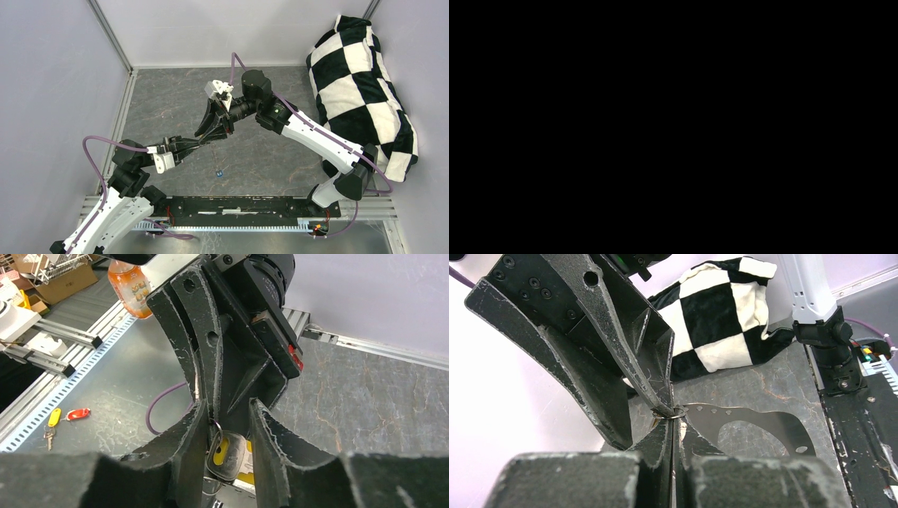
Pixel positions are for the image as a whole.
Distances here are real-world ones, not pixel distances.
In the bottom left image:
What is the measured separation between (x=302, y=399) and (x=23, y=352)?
0.753 metres

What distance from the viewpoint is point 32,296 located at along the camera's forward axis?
218.7cm

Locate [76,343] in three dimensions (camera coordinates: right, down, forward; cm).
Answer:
(-42.2, -10.8, 77.6)

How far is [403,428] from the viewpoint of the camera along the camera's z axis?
0.498m

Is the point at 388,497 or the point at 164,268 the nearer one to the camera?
the point at 388,497

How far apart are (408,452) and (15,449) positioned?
2.615 ft

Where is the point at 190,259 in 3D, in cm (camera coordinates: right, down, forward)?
(-2.1, -7.7, 17.0)

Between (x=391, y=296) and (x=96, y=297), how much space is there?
2247mm

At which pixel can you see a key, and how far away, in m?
(221, 452), 0.152 m

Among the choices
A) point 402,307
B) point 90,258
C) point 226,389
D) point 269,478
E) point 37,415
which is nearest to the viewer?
point 269,478

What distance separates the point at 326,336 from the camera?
0.677m

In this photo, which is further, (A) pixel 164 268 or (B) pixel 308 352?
(B) pixel 308 352

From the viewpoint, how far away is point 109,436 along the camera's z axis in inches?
23.09

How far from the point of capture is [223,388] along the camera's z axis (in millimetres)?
162

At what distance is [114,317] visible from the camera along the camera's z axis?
82.2 centimetres

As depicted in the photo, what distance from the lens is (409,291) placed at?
1.788 feet

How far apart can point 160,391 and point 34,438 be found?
0.294 meters

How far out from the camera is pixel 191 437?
0.093 m
